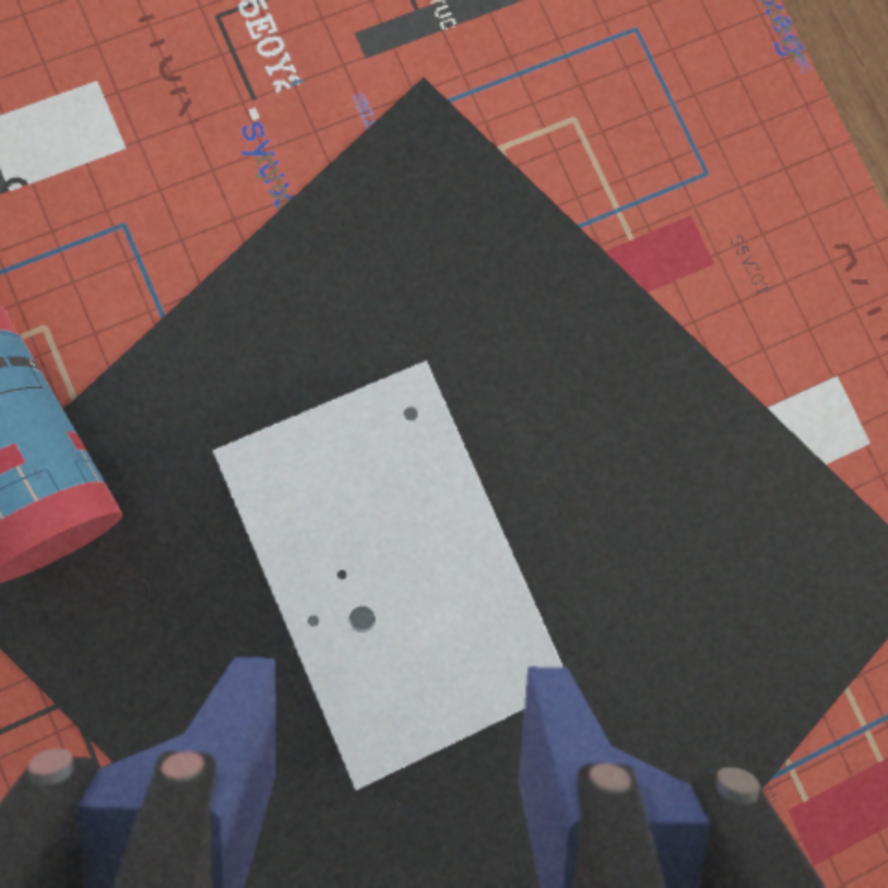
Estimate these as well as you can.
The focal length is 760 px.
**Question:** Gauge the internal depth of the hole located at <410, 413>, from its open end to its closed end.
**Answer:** 0.8cm

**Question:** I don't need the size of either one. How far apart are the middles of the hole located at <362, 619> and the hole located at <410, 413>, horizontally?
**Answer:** 8.9cm

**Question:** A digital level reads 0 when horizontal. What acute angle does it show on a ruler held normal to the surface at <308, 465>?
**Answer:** 90 degrees

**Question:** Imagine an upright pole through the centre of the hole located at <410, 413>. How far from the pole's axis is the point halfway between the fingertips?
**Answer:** 8.1cm

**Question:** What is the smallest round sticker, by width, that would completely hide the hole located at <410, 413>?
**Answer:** 0.6cm

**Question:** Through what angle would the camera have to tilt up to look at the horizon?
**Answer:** 82 degrees

